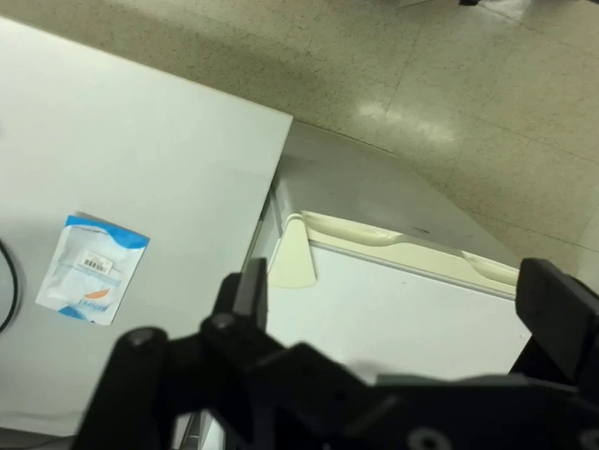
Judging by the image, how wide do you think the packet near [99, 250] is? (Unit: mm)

around 139 mm

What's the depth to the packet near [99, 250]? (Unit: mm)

around 854 mm

